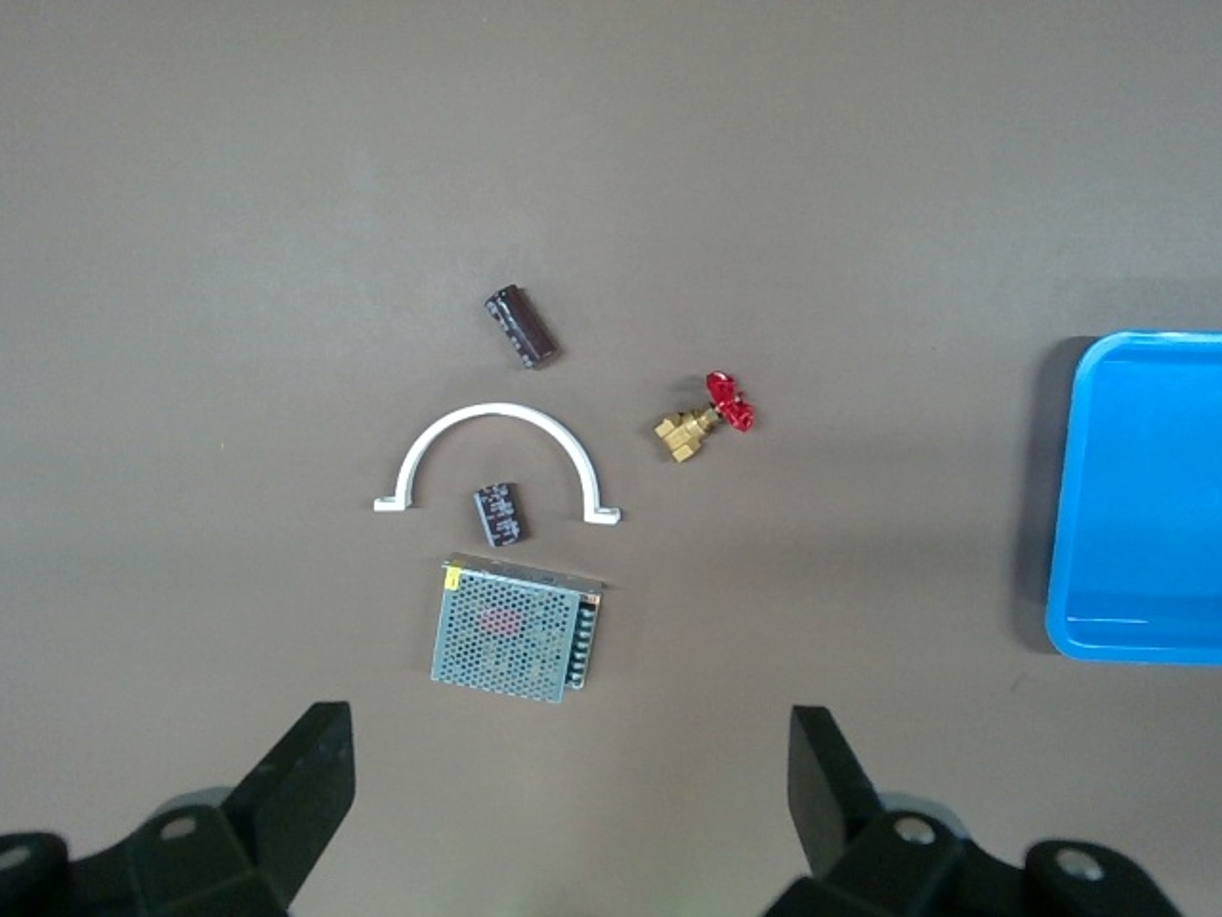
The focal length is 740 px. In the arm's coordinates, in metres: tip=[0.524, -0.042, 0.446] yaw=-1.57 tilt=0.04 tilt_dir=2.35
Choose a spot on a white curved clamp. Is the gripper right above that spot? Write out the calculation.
White curved clamp: pixel (596, 514)
Spot straight below the gripper: (620, 478)
Gap right in the picture ≈ -0.019 m
Gap up in the picture ≈ -0.026 m
Picture right, in the arm's axes = (cos(yaw), sin(yaw)) = (cos(-1.57), sin(-1.57)) = (0.001, -1.000)
Picture up, in the arm's axes = (-sin(yaw), cos(yaw)) = (1.000, 0.001)
Move = gap right × picture right + gap up × picture up = -0.019 × (0.001, -1.000) + (-0.026) × (1.000, 0.001) = (-0.026, 0.019) m
Goal = tip + move = (0.524, -0.042) + (-0.026, 0.019) = (0.498, -0.023) m
Distance to move = √((-0.026)² + 0.019²) = 0.032 m
Lined up (within 0.02 m)? 0.032 ≥ 0.02, so no
